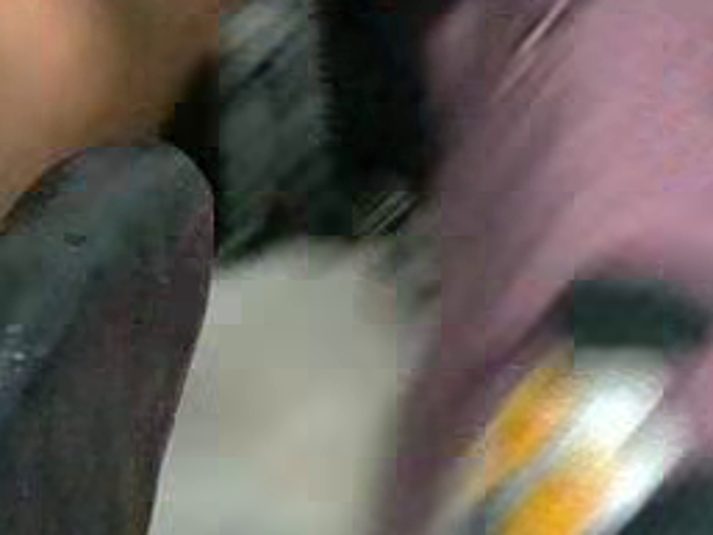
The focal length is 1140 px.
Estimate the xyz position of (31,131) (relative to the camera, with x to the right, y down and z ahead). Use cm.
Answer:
(-15.5, -6.7, 55.9)

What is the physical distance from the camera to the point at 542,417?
0.528 metres

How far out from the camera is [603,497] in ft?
1.523

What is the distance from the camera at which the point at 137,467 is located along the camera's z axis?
0.088 metres

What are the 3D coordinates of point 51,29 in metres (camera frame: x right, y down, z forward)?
(-0.151, -0.120, 0.573)

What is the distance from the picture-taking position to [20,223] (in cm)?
8.3

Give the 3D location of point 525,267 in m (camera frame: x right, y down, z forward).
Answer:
(0.097, 0.000, 0.636)

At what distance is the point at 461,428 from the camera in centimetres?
58.7

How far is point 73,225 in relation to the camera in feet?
0.270

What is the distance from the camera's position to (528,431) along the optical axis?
1.730 ft

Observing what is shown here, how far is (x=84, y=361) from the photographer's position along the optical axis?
0.074m

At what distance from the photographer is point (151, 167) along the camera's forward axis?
96 mm
